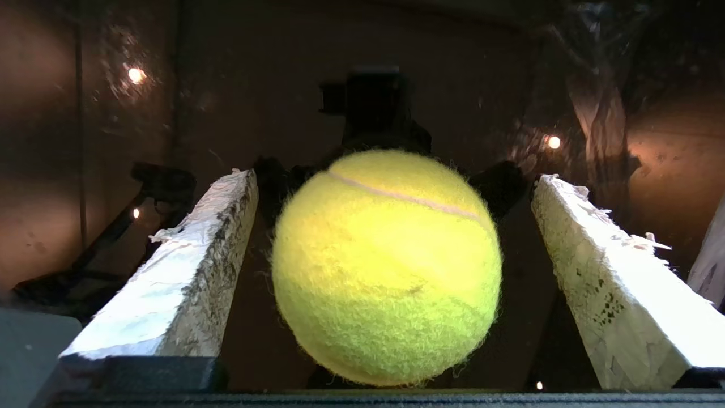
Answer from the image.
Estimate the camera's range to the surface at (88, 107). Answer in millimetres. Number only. 248
